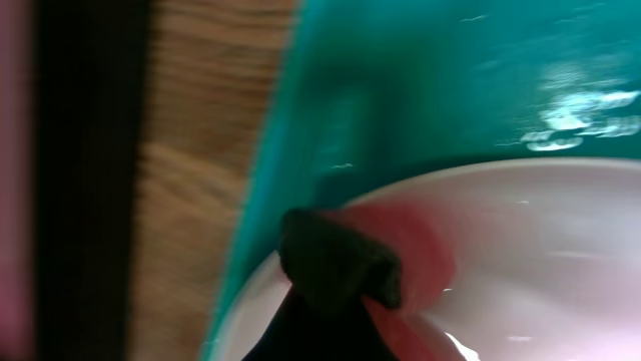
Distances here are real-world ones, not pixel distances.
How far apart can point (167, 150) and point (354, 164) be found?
73 mm

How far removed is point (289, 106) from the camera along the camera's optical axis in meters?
0.105

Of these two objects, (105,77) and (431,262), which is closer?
(431,262)

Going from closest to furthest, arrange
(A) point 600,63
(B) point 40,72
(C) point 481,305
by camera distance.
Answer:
(A) point 600,63 → (C) point 481,305 → (B) point 40,72

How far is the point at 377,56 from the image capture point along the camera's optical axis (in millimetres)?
93

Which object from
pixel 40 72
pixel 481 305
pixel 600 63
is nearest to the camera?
pixel 600 63

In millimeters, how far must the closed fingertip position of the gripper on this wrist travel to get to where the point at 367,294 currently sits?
14

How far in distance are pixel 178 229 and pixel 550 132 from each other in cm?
12.9

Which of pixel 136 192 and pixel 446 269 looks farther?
pixel 136 192

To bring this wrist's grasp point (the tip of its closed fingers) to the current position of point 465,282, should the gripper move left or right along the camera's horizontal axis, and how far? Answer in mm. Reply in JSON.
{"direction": "right", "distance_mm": 44}

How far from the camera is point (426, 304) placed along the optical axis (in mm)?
101

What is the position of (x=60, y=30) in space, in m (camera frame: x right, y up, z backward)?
(-0.095, 0.055, -0.118)

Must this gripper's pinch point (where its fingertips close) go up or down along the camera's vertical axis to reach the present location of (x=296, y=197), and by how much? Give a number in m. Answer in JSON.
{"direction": "up", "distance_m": 0.029}

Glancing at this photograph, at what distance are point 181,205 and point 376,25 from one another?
0.094m

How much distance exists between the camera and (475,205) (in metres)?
0.094

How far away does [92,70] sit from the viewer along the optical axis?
0.119m

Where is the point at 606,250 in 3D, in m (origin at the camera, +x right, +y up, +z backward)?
(0.075, -0.018, -0.085)

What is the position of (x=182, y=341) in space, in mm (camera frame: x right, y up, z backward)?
(-59, -68, -138)

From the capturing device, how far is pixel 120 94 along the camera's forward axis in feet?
0.395

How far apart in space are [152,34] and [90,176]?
0.199 ft

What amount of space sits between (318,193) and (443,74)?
0.164 ft

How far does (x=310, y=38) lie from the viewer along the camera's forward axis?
0.326ft

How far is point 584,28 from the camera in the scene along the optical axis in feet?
0.256

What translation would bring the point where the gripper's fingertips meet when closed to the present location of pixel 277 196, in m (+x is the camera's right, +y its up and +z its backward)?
(-0.014, 0.029, -0.016)

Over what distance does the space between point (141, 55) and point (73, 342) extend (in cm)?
12.5

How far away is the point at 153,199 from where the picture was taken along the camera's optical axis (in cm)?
13.0
